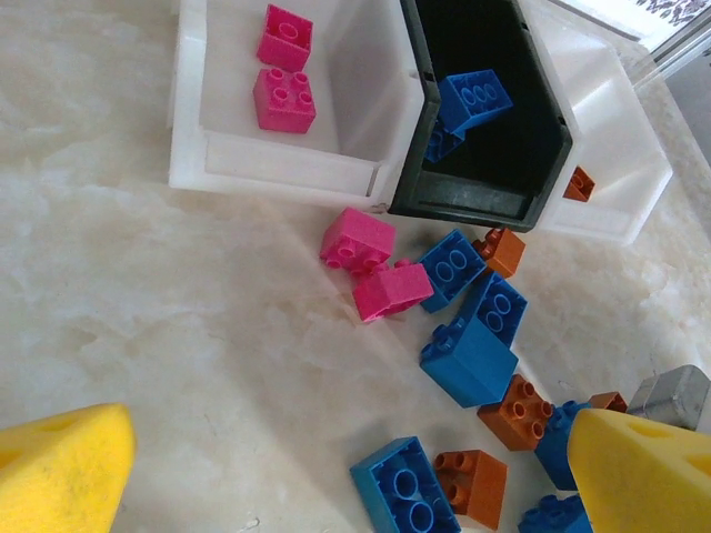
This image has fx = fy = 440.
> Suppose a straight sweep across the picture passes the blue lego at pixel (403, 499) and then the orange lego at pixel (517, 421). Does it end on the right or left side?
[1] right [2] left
1
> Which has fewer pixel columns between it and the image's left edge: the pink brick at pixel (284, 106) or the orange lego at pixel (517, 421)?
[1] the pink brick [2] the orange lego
1
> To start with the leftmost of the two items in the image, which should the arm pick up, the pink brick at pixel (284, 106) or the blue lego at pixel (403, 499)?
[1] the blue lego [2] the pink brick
2
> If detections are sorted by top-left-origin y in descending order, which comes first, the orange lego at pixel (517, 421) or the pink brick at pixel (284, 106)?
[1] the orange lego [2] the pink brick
1
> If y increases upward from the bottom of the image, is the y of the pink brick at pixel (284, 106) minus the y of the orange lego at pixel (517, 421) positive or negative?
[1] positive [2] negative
1
